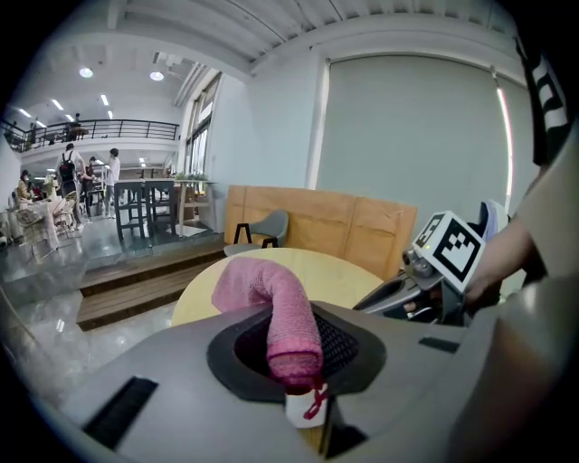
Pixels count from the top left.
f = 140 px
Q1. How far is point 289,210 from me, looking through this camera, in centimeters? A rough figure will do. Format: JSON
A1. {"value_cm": 122}

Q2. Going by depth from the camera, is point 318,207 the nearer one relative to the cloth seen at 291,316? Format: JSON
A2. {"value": false}

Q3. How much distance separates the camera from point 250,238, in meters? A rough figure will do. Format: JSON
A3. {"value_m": 1.36}

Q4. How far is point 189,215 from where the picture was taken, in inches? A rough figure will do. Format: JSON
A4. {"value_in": 100}

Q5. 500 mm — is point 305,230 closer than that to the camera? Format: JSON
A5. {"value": false}

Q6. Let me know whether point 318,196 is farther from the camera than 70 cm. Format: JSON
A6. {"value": true}

